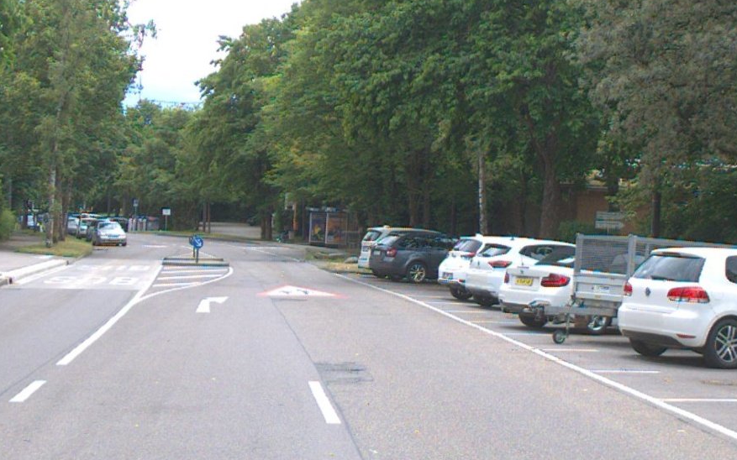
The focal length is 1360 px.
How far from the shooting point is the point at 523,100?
44762mm

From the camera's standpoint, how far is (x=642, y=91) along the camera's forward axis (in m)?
25.8

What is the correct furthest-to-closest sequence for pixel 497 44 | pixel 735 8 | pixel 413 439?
pixel 497 44
pixel 735 8
pixel 413 439

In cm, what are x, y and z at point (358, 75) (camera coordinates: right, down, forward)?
(-30, -422, 3898)

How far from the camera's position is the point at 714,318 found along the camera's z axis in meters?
17.2

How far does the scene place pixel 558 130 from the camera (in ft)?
128

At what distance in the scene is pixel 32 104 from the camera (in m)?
57.2

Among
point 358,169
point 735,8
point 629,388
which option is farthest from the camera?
point 358,169

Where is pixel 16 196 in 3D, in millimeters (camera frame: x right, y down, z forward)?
(-20063, -1816, 76764)

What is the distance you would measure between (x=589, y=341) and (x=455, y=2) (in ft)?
76.1

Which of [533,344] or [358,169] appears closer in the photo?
[533,344]

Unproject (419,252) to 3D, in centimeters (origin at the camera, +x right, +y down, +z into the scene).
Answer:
(152, 63, 4064)

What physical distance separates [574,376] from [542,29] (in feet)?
76.2

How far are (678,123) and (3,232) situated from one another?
47.9 metres

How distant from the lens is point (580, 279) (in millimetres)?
20954

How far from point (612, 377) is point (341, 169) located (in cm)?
5433

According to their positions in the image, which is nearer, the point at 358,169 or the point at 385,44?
the point at 385,44

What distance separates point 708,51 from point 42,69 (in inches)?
1597

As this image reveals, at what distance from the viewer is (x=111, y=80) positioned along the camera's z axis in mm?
60408

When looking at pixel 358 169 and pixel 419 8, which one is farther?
pixel 358 169

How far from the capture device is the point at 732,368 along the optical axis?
1716 cm

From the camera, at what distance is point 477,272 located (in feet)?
93.4

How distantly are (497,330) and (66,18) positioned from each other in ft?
121
